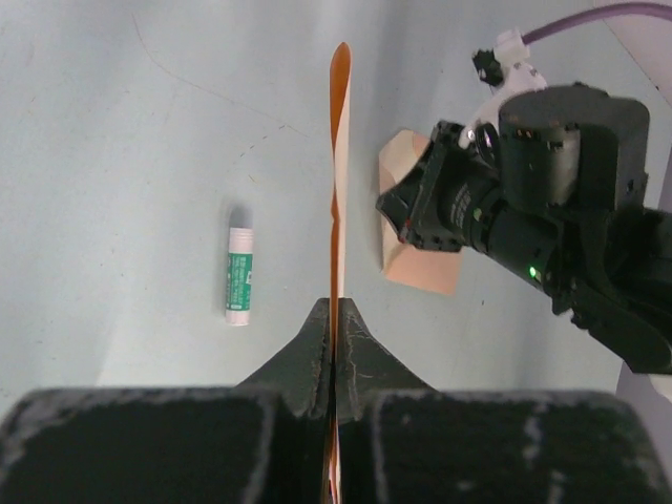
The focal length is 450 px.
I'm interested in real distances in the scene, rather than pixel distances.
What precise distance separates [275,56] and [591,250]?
0.985 feet

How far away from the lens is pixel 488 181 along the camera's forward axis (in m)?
0.31

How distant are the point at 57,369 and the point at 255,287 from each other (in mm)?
159

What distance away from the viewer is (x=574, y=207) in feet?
0.80

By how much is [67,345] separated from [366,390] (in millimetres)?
320

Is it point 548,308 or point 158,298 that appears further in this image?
point 548,308

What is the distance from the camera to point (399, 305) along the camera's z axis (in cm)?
49.3

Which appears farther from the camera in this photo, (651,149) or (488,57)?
(651,149)

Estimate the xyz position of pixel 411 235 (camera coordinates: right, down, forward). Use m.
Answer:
(0.060, -0.013, 0.361)

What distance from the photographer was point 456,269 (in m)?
0.54

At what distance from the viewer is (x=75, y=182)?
320 mm

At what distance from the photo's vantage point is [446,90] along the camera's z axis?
1.676 feet

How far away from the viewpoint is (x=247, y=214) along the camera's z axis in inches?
15.42

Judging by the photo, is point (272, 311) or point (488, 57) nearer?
point (488, 57)

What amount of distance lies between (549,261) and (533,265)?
1.1 cm

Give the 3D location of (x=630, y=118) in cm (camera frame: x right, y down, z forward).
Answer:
(14.2, -6.5, 21.4)

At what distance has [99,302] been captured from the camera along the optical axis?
0.33 metres

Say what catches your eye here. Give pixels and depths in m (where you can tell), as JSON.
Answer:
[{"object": "glue stick", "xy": [238, 275], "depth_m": 0.372}, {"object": "letter", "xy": [339, 179]}]
